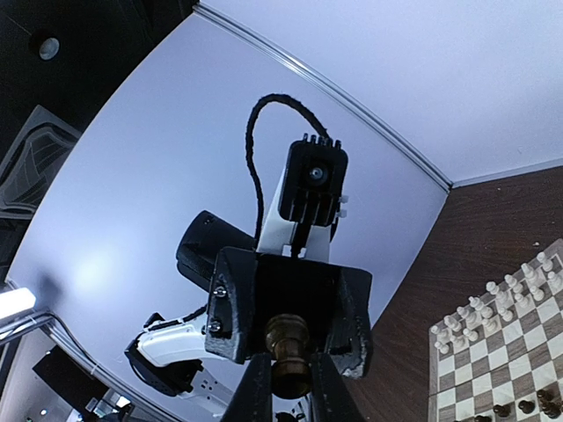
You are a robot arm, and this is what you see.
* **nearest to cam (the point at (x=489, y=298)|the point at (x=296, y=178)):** The point at (x=296, y=178)
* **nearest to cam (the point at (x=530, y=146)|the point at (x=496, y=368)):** The point at (x=496, y=368)
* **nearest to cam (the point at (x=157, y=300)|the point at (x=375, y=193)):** The point at (x=157, y=300)
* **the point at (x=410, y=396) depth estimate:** 43 cm
